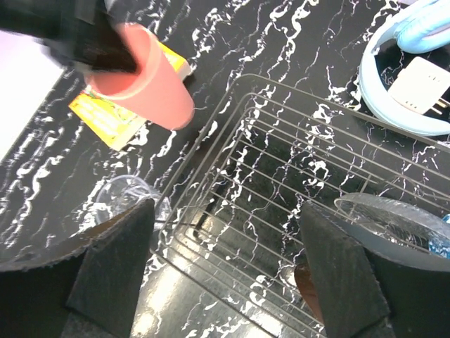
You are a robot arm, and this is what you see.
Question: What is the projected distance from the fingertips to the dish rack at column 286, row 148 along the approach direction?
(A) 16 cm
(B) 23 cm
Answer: B

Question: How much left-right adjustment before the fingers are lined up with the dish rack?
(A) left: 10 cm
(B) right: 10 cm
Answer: B

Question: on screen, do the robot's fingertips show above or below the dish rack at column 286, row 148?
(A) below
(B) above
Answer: A

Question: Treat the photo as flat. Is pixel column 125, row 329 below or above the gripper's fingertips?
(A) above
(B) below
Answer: B

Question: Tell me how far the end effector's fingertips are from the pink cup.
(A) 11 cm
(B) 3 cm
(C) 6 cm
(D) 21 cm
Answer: D

